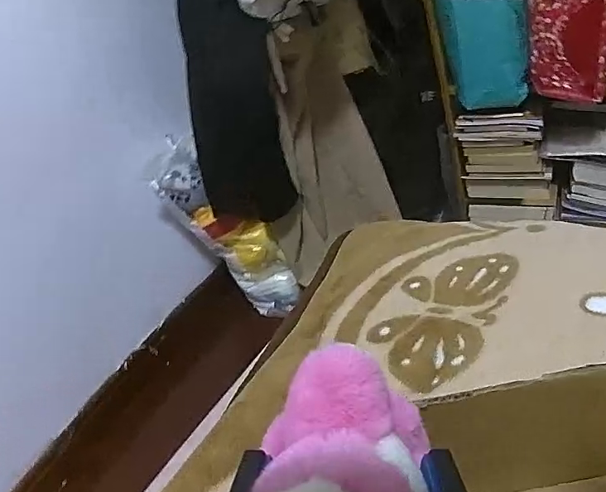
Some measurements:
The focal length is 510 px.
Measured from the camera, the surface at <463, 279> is 20 inches away.
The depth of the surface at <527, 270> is 18 inches.
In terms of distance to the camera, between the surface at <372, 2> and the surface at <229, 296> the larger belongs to the surface at <229, 296>.
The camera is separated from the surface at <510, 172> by 42 inches.
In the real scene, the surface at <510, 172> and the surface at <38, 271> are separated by 41 inches, point to point.
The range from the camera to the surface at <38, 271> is 38 inches.
